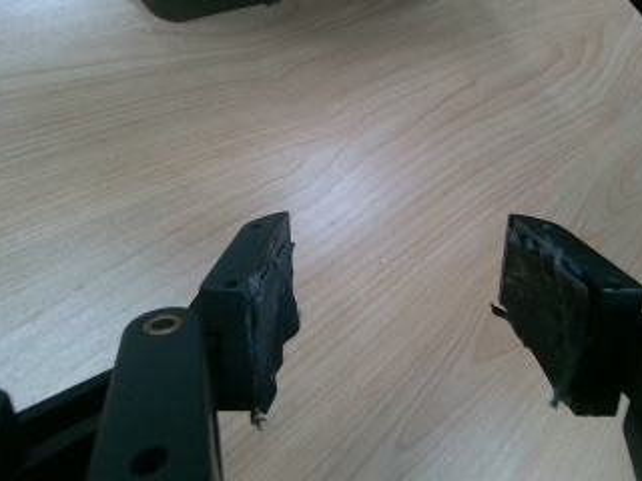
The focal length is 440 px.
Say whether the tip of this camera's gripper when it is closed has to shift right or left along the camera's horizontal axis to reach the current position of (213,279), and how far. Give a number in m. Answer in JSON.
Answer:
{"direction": "left", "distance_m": 0.037}

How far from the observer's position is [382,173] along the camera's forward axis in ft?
0.768

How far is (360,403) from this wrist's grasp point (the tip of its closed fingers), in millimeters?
91

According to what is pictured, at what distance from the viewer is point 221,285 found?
7.4cm

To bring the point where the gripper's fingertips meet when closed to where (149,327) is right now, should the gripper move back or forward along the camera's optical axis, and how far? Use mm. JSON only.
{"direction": "back", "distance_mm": 41}

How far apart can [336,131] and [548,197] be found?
0.493ft

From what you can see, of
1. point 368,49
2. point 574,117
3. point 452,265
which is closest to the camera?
point 452,265

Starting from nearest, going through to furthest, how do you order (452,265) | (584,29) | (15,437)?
(15,437)
(452,265)
(584,29)

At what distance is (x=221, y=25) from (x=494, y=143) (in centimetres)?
17.9

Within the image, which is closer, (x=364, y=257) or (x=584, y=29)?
(x=364, y=257)

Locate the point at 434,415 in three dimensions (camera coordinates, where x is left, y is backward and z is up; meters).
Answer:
(-0.050, -0.188, -0.078)

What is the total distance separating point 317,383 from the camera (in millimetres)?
178

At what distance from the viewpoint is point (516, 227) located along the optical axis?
9.7cm

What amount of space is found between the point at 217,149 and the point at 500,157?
178 millimetres

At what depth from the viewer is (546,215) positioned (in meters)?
0.268

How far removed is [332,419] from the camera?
0.569 ft

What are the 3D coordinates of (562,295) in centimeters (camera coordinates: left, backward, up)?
(-4.5, -7.8, -1.0)

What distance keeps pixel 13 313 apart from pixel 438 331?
0.555 feet

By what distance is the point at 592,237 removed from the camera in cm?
27.6

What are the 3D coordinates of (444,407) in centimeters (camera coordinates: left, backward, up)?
(-5.6, -19.2, -7.5)

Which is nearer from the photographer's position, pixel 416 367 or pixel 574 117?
pixel 416 367

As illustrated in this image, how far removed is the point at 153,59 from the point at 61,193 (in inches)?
3.19

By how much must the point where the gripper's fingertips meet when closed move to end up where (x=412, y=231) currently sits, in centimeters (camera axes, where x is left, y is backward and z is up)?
(-2.9, -11.3, 1.2)

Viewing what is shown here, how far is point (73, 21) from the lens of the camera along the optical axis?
20.7cm

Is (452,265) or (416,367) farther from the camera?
(452,265)

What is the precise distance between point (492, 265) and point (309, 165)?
114 mm

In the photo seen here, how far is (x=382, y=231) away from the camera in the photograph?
0.219 meters
